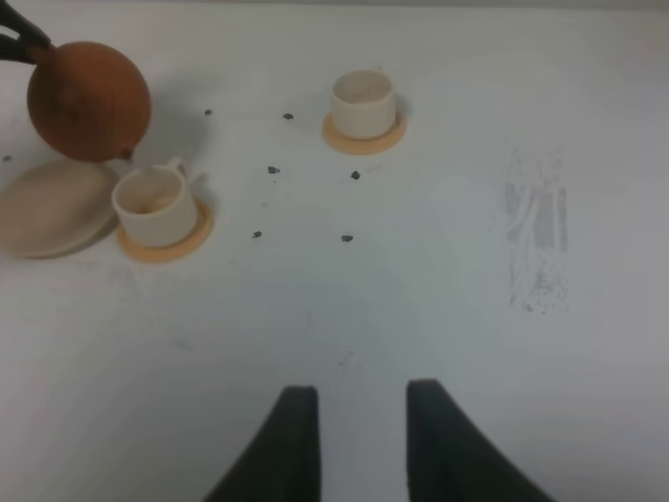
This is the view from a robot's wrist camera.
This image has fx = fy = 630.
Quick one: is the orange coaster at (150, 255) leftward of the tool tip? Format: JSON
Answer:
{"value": true}
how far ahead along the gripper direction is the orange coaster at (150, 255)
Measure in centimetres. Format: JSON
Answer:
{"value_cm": 28.5}
